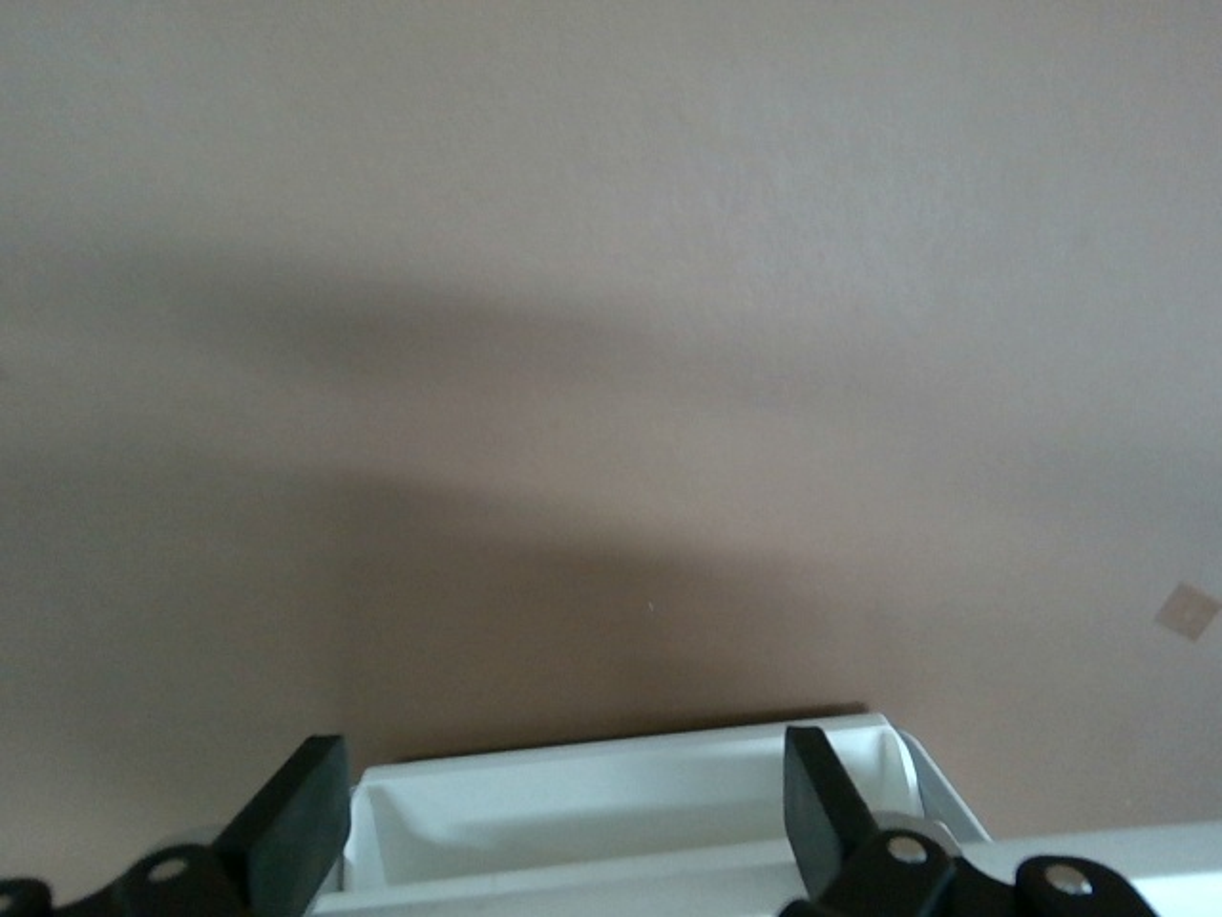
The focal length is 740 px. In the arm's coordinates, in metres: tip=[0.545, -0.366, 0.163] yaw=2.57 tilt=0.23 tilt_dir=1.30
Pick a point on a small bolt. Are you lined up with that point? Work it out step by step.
Small bolt: at (1062, 877)
Spot straight below the gripper: (565, 493)
Offset right in the image ~ 0.063 m
Offset up in the image ~ 0.029 m (measured parallel to the ground, though from here the point appears below the landing spot)
Image right, in the arm's axes = (cos(yaw), sin(yaw)) = (cos(2.57), sin(2.57)) = (-0.841, 0.541)
Image up, in the arm's axes = (-sin(yaw), cos(yaw)) = (-0.541, -0.841)
Move = offset right * image right + offset up * image up = 0.063 * (-0.841, 0.541) + 0.029 * (-0.541, -0.841) = (-0.069, 0.010) m
Goal = tip + move = (0.545, -0.366) + (-0.069, 0.010) = (0.476, -0.356) m
Distance to move = sqrt((-0.069)**2 + 0.010**2) = 0.070 m
Lined up (within 0.02 m)? 0.070 >= 0.02, so no
